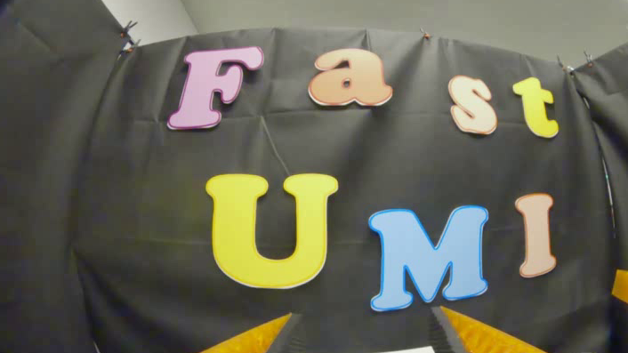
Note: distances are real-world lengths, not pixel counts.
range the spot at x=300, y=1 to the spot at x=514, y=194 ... 2293 mm.
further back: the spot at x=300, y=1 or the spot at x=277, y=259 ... The spot at x=300, y=1.
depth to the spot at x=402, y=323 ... 663 mm.
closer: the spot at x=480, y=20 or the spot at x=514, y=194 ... The spot at x=514, y=194.
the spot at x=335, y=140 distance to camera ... 806 mm.
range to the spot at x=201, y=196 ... 748 mm.
